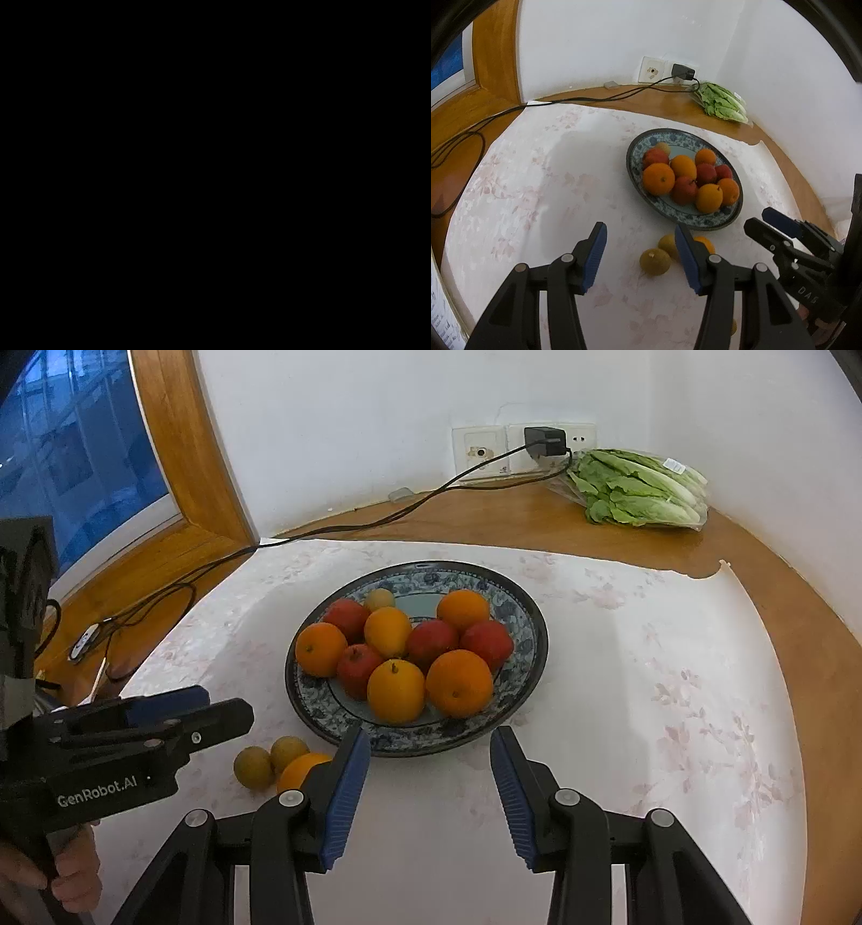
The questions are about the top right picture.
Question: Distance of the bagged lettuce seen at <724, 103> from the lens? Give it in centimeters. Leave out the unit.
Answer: 40.1

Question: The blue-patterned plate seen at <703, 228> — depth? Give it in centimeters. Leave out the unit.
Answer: 16.3

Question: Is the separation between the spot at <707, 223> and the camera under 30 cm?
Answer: yep

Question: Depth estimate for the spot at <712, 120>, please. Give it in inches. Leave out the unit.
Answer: 15.5

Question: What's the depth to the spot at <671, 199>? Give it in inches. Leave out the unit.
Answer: 7.5

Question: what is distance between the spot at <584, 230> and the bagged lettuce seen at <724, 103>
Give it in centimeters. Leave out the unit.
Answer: 48.6

